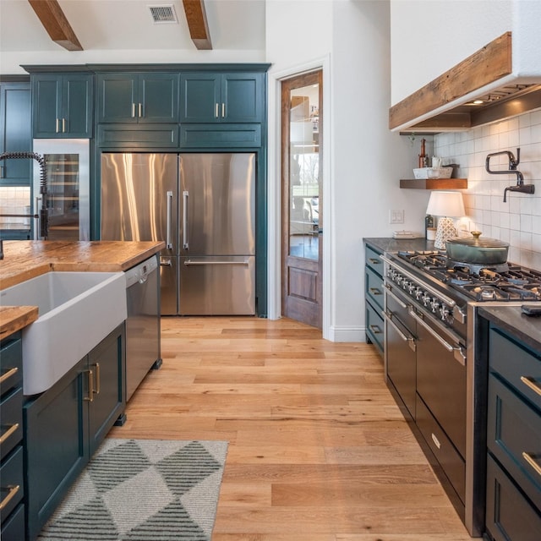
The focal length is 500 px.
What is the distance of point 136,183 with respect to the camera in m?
5.17

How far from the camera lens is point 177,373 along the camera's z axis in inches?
142

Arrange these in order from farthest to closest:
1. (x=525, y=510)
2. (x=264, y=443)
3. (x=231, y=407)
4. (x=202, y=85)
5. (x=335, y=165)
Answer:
1. (x=202, y=85)
2. (x=335, y=165)
3. (x=231, y=407)
4. (x=264, y=443)
5. (x=525, y=510)

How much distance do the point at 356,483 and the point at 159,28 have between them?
5002 millimetres

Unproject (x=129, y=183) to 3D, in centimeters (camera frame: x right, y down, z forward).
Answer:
(-145, -89, 517)

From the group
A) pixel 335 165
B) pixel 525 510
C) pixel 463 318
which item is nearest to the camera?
pixel 525 510

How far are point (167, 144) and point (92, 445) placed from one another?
3609 mm

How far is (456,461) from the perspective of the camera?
1.94m

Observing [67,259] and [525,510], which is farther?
[67,259]

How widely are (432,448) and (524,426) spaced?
922 mm

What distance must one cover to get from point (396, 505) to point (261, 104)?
4.12 metres

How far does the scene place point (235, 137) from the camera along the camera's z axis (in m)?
5.16

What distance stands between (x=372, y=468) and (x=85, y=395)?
1.32 meters

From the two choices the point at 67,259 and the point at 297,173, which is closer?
the point at 67,259

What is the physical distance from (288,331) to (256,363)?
942 millimetres

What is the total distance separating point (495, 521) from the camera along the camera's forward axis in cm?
165

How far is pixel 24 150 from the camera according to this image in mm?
5414

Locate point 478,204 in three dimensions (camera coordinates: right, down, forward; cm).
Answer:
(136, -43, 329)

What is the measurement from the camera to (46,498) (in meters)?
1.76

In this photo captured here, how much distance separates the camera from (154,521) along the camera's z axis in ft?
6.26

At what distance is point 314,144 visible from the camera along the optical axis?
467cm

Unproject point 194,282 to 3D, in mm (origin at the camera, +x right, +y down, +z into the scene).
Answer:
(-792, 128, 5273)

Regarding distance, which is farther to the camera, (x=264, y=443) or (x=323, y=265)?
(x=323, y=265)
